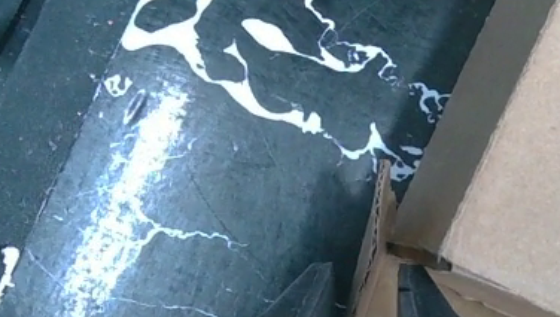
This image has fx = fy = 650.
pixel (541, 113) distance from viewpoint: 0.12 m
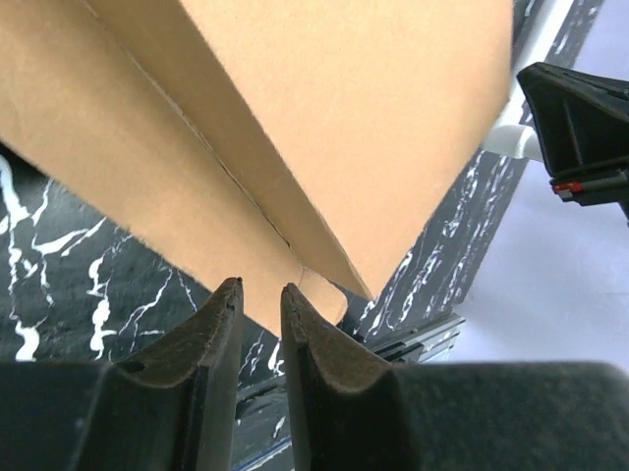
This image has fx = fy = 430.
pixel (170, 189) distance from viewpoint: 0.19 m
